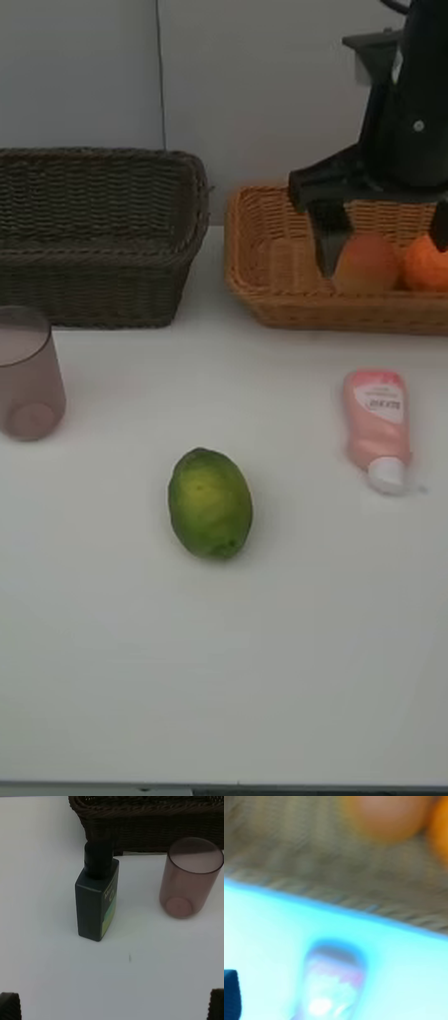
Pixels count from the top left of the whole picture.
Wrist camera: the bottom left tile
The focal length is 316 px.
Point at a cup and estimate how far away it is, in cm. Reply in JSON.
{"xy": [190, 877], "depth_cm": 37.8}
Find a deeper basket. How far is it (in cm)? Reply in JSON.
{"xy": [155, 821], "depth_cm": 46.6}
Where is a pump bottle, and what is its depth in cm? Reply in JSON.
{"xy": [97, 903], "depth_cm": 35.4}
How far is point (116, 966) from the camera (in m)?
0.40
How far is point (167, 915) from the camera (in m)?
0.46
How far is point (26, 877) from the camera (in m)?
0.49
